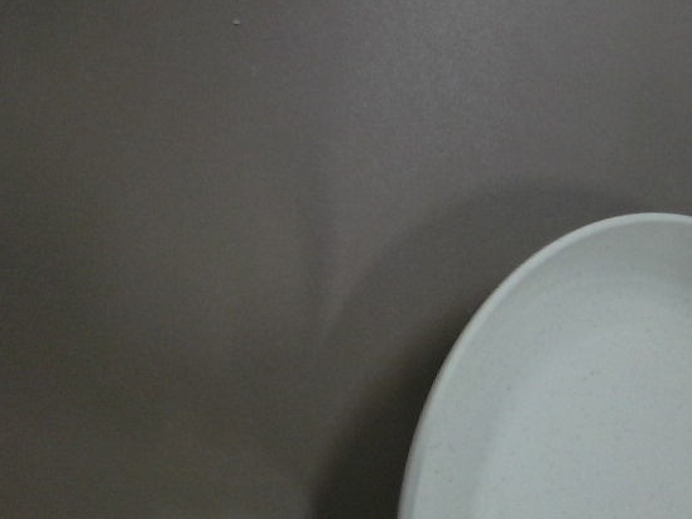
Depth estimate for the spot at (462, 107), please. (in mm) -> Its depth is about 211 millimetres.
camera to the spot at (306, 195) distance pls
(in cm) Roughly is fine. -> That's 19 centimetres.
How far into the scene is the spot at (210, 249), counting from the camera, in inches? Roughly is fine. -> Roughly 7 inches.
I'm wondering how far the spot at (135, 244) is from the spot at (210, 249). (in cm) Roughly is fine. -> That's roughly 2 centimetres.
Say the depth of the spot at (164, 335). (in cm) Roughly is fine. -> The depth is 17 centimetres.
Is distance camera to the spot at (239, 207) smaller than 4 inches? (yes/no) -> No
